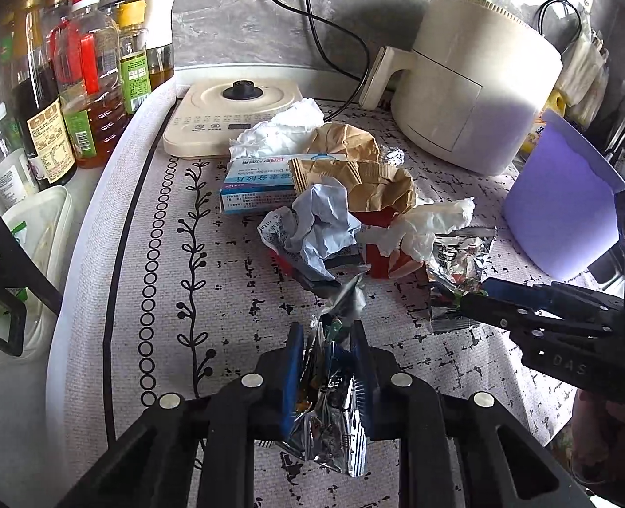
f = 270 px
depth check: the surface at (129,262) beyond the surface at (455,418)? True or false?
true
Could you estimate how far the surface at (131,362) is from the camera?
13.4 centimetres
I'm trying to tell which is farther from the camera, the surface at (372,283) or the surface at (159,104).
the surface at (159,104)
